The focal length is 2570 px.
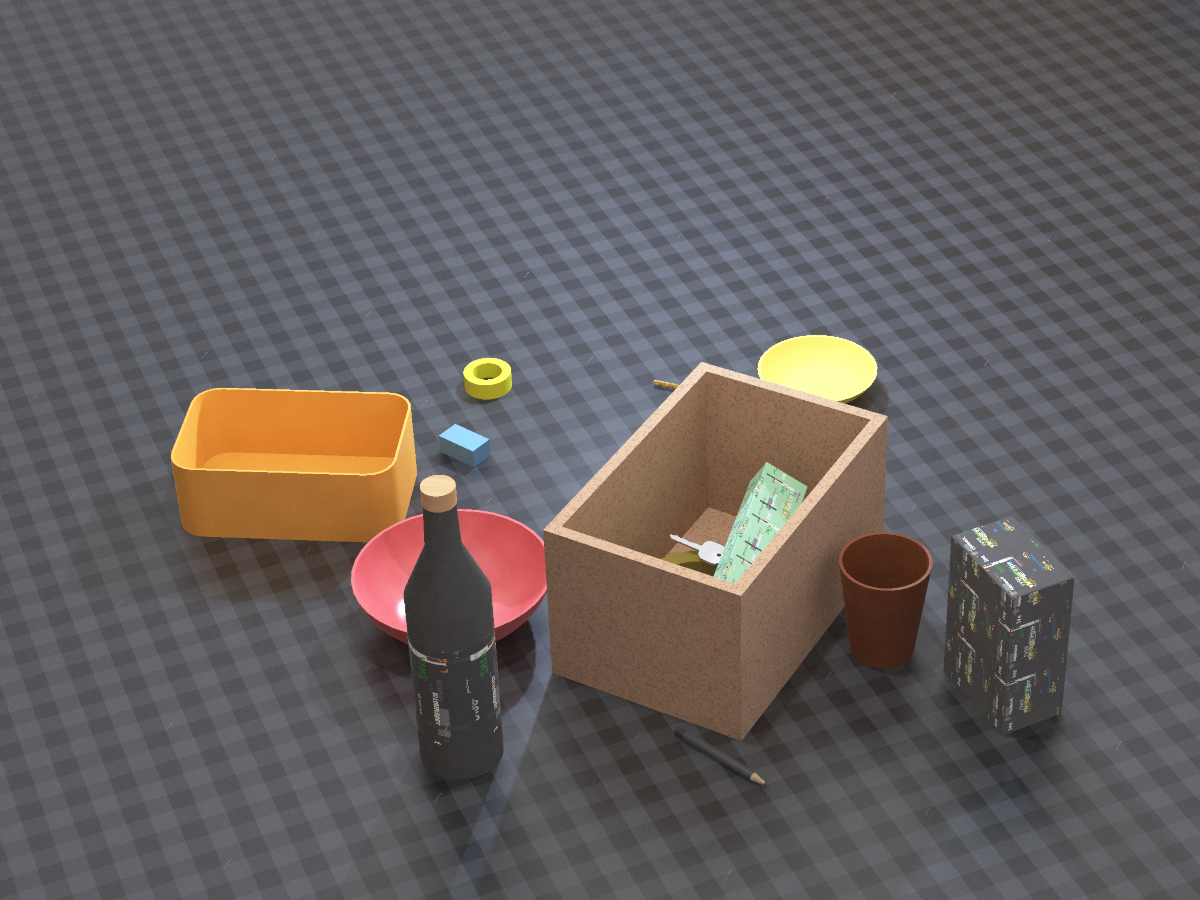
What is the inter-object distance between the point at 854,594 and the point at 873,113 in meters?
1.065

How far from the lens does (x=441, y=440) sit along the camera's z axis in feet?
8.798

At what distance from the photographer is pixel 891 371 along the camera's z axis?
278.2 cm

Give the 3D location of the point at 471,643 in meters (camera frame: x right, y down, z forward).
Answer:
(-0.110, 0.166, 2.205)

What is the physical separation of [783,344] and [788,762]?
62.8 centimetres

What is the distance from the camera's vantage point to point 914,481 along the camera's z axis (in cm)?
262.2

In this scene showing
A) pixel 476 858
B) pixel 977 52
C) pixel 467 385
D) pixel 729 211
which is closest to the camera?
pixel 476 858

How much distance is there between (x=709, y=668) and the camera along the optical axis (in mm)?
2289

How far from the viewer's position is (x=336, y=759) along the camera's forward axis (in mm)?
2319

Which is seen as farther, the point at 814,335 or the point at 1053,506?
the point at 814,335

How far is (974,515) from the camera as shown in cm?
257.3

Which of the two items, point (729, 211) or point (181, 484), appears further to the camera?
point (729, 211)

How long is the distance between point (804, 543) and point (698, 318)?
0.609 meters

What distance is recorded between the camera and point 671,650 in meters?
2.302

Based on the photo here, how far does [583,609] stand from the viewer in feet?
7.654

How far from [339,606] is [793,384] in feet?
1.898

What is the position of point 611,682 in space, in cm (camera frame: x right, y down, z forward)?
(1.1, 21.5, 236.8)
